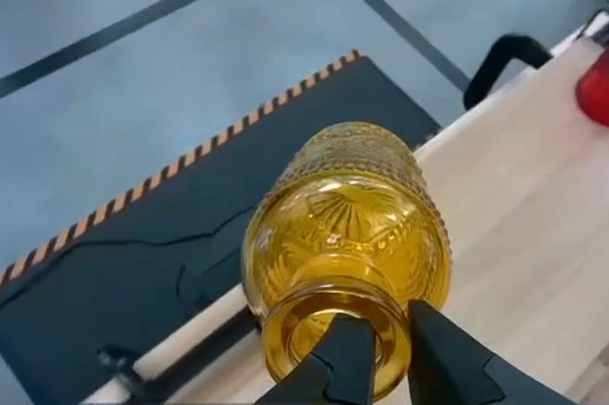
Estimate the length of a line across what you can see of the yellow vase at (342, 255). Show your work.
Real size ≈ 6.0 cm
Endpoints: (246, 237), (450, 276)
Size in the image = sqrt((450 - 246)^2 + (276 - 237)^2) = 208 px
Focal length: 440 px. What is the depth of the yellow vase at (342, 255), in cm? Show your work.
Distance from the camera = focal length * real size / size in the image = 440 * 6.0 / 208 = 12.7 cm
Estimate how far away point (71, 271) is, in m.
1.226
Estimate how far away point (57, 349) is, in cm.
115.6
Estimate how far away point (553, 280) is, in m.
0.328
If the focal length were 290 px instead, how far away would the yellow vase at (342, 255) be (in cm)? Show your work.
Distance from the camera = focal length * real size / size in the image = 290 * 6.0 / 208 = 8.4 cm
